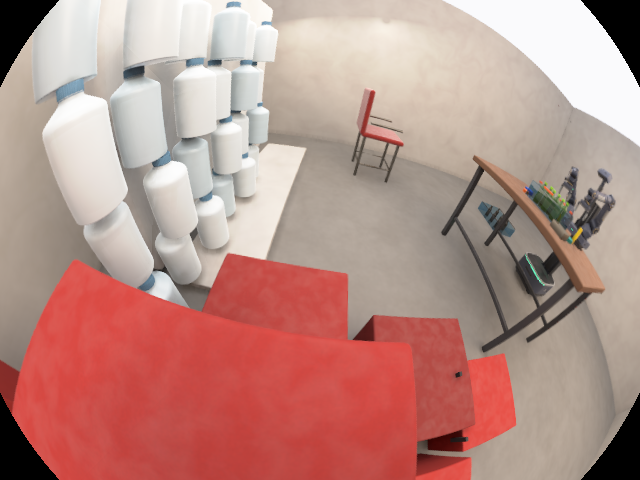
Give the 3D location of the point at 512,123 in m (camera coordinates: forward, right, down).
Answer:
(2.399, 3.607, -2.183)

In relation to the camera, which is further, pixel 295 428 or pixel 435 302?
pixel 435 302

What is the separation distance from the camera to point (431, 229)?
1.93 m

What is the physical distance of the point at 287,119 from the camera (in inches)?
120.73

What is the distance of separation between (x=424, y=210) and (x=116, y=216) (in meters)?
2.51

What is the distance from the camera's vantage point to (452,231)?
198.7 cm

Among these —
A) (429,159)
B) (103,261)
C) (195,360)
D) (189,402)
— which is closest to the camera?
(189,402)

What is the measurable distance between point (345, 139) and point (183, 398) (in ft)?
11.95

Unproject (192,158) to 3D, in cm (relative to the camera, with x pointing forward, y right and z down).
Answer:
(85.7, -61.9, -39.5)

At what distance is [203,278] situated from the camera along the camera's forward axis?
3.661ft

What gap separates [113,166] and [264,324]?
0.61 metres

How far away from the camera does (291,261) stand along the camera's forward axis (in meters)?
1.39

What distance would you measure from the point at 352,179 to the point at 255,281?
198.3cm

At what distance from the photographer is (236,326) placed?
0.22 meters

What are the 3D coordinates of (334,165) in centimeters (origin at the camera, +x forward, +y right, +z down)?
(257.4, 18.2, -93.8)

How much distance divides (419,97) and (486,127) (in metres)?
1.44

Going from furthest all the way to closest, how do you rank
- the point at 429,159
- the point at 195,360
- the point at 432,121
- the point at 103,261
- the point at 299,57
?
the point at 429,159, the point at 432,121, the point at 299,57, the point at 103,261, the point at 195,360

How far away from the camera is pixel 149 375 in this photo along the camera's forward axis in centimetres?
14.8

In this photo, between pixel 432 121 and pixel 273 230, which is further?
pixel 432 121

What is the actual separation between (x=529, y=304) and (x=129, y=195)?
3291 mm

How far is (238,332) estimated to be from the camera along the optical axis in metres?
0.21

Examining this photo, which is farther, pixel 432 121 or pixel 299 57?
pixel 432 121

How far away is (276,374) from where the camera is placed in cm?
19.0
